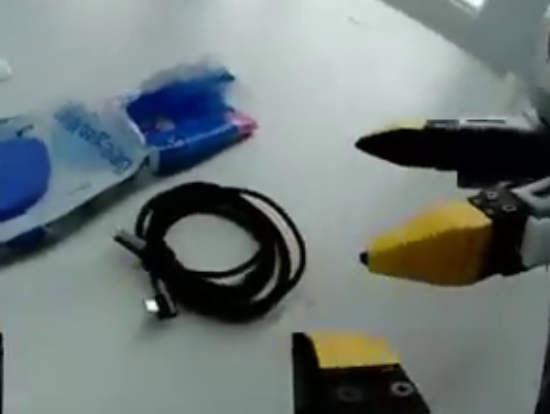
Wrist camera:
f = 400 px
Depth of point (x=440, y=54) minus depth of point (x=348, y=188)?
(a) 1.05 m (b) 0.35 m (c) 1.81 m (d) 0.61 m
(d) 0.61 m
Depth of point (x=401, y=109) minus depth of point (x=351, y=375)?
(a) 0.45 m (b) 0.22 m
(a) 0.45 m
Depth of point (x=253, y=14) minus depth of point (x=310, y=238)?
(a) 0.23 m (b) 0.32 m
(b) 0.32 m
